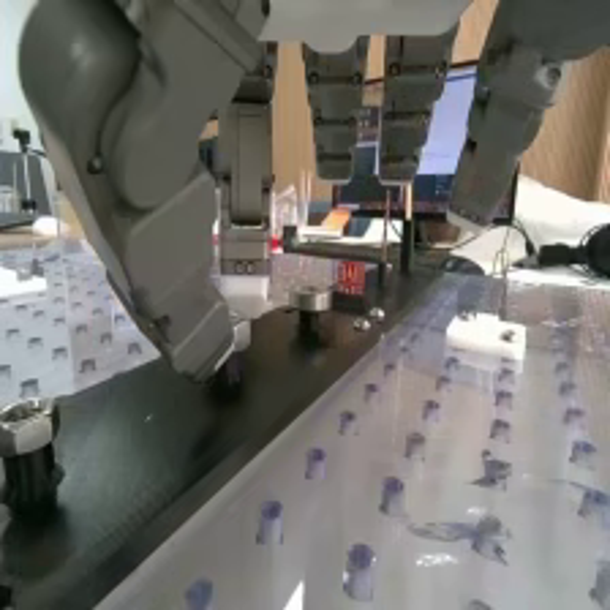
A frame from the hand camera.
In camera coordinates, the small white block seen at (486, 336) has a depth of 19.9 centimetres.
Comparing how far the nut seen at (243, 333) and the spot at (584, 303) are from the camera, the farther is the spot at (584, 303).
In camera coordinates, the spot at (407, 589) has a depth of 7.7 centimetres.
